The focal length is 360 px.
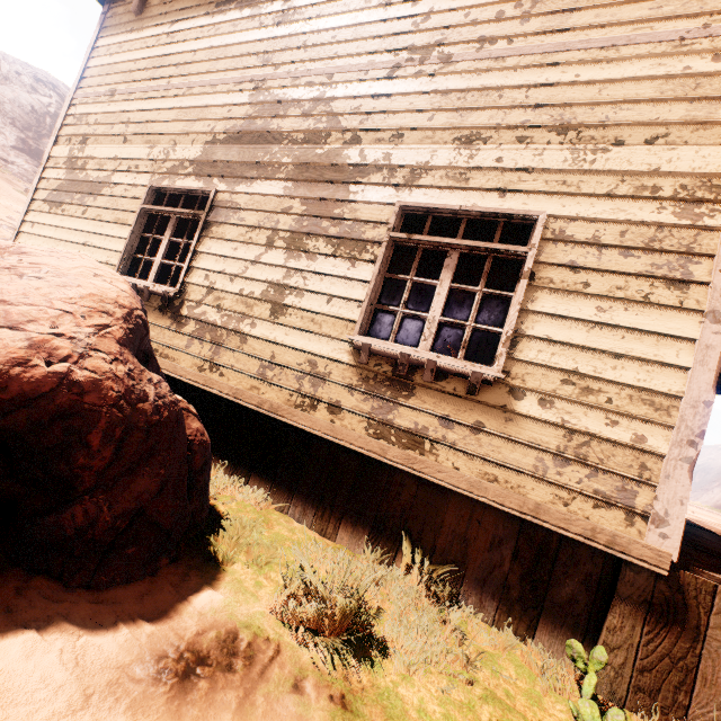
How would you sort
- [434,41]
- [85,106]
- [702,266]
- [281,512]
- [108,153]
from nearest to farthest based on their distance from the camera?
[702,266]
[281,512]
[434,41]
[108,153]
[85,106]

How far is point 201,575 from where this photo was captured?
2309 millimetres

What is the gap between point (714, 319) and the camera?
253cm

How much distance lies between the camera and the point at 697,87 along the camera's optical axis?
286 cm

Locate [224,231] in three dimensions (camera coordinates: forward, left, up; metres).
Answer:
(4.58, 1.72, 1.64)

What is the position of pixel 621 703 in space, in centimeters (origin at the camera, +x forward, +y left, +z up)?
(234, -169, -223)

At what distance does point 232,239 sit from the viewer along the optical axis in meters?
4.48

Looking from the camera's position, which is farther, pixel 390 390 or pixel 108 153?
pixel 108 153

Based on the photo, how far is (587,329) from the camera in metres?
2.84

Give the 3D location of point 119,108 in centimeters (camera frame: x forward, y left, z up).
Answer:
(609, 406, 425)

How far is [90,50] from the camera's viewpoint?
685 cm

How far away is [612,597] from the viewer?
2.48 m

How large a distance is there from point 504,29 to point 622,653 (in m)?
5.41

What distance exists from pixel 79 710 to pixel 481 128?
4.73 metres

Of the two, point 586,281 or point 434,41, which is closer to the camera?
point 586,281

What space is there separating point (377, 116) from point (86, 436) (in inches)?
162

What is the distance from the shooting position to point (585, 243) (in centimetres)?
296

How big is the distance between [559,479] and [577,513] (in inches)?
9.8

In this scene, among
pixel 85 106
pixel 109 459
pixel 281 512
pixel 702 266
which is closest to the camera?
pixel 109 459

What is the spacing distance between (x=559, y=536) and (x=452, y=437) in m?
1.05

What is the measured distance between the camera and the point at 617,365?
107 inches

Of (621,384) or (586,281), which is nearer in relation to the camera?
(621,384)

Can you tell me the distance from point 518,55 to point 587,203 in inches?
69.1
